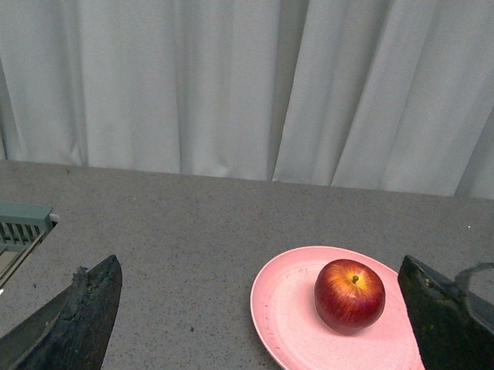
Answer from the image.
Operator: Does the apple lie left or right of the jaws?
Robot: right
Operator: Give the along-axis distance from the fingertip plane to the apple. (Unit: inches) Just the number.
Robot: 7.5
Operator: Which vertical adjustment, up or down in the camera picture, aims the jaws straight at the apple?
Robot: down
